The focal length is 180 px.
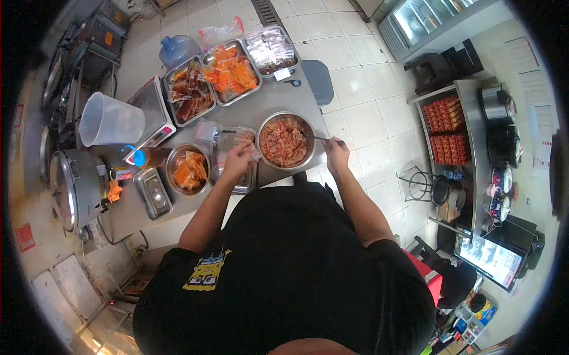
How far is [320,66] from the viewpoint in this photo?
1.078 metres

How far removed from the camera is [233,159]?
21.14 inches

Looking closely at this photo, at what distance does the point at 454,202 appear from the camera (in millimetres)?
1275

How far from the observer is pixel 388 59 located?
1466 millimetres

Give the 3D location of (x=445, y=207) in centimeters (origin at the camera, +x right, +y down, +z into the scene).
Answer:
(169.0, 34.3, 136.8)

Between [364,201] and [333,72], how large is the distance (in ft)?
4.941

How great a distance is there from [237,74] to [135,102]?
53.0 cm

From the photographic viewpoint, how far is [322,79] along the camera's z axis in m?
1.064

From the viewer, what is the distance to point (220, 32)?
0.989 meters

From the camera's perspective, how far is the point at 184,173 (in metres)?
0.666

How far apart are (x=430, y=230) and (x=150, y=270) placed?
321.1cm

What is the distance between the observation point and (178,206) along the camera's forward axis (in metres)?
0.708

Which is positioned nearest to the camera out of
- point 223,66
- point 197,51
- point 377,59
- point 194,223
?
point 194,223

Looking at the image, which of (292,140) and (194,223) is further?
(292,140)

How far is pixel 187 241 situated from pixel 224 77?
2.091ft

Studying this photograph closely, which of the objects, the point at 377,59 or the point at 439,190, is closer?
the point at 439,190

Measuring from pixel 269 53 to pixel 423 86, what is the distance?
6.077ft

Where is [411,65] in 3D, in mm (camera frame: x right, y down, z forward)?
(1384, -1217, 1375)

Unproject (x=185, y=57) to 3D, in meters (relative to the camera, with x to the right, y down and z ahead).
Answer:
(-0.565, -0.656, 0.744)

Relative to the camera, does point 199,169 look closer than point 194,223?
No

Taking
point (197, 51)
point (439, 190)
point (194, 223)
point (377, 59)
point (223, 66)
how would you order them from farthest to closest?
point (377, 59)
point (439, 190)
point (197, 51)
point (223, 66)
point (194, 223)

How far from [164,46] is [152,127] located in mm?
541

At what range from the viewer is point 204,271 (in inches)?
8.87
